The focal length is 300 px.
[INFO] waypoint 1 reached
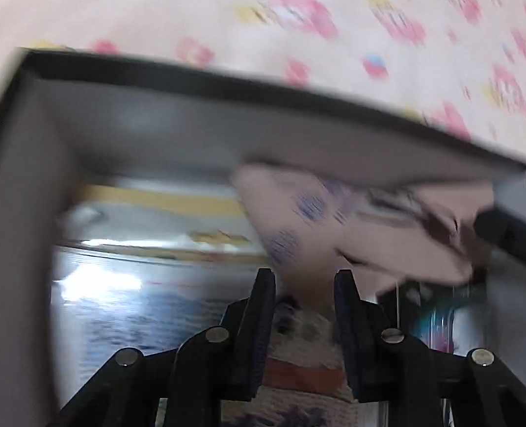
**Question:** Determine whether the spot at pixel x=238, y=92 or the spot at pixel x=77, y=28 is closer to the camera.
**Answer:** the spot at pixel x=238, y=92

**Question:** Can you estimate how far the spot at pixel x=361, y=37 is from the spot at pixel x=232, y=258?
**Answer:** 26.4 centimeters

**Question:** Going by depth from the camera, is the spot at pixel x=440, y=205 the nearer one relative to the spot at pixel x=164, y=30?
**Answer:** yep

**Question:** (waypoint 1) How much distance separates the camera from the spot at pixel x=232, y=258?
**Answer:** 14.3 centimeters

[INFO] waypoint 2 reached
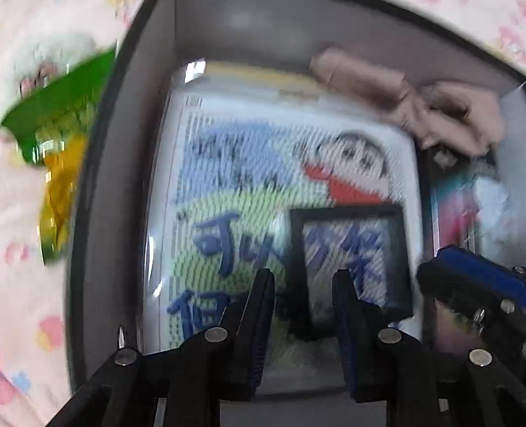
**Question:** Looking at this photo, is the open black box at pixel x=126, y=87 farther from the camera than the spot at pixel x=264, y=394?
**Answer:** nope

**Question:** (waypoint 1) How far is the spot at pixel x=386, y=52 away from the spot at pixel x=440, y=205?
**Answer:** 20.6 centimeters

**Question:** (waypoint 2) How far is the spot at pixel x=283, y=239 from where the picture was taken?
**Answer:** 16.2 centimeters

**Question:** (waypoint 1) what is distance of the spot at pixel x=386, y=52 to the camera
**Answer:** 26.9 centimeters

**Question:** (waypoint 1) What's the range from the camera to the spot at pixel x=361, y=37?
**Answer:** 26.4 centimeters

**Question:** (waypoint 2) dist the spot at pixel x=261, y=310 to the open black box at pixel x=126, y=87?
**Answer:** 10.3 centimeters

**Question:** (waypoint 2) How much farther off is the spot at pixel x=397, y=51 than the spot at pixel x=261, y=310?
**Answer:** 7.7 centimeters

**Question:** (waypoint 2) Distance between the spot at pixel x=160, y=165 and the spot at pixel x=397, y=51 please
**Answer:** 17.5 centimeters

